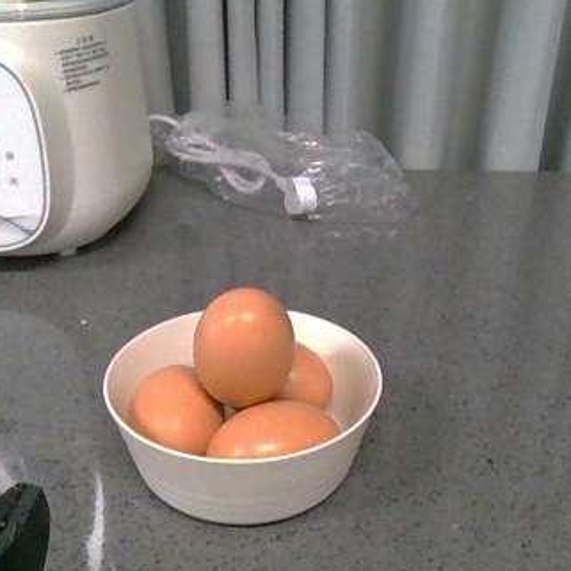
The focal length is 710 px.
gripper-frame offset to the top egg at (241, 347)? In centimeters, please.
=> left: 1.8 cm, down: 7.2 cm, forward: 16.8 cm
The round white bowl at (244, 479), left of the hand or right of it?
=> left
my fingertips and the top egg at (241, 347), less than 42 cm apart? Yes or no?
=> yes
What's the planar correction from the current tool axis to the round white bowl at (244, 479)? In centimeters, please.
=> left: 1.6 cm, down: 10.7 cm
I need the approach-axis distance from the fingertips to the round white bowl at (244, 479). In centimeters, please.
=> 12.9 cm
